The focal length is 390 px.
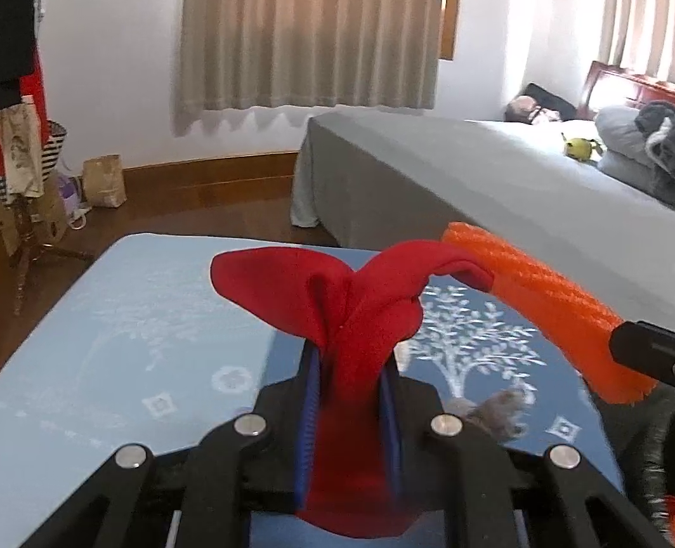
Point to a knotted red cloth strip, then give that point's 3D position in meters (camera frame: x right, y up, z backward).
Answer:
(345,299), at (0.002, -0.008, -0.116)

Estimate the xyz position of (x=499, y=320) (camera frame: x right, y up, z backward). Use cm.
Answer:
(18.2, -5.4, -41.1)

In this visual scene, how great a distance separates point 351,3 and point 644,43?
195.7 centimetres

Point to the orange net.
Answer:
(548, 306)

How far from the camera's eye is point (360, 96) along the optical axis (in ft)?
6.845

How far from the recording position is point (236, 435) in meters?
0.075

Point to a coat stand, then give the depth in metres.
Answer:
(23, 232), 1.105 metres

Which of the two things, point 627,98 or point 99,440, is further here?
point 627,98

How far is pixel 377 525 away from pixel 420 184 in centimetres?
98.4

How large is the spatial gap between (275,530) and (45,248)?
1554mm

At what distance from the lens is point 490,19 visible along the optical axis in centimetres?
220.4

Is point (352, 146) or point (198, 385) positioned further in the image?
point (352, 146)

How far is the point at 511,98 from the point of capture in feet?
8.616

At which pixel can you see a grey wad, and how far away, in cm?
(497,407), 24.3 cm

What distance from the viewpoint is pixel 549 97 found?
2.428m

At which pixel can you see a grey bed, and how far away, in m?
(504, 198), 0.887 m

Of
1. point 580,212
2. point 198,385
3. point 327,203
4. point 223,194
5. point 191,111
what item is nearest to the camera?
point 198,385

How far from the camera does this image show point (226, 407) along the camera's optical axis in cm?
29.4

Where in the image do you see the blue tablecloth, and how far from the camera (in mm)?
(91, 350), 325 mm

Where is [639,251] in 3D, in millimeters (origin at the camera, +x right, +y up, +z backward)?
(681, 44, -686)

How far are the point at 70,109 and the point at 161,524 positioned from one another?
7.208 ft

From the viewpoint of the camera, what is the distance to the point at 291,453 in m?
0.074

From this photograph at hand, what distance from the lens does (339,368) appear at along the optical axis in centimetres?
10.7
